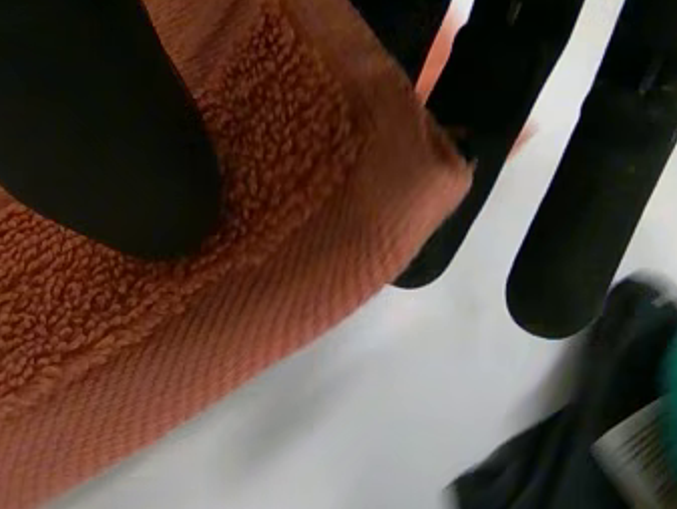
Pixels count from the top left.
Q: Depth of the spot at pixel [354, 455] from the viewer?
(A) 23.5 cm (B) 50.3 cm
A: A
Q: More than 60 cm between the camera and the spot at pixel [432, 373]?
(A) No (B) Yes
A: A
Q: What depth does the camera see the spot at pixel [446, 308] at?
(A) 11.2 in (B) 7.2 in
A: A
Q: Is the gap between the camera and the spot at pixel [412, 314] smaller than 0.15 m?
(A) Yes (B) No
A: B
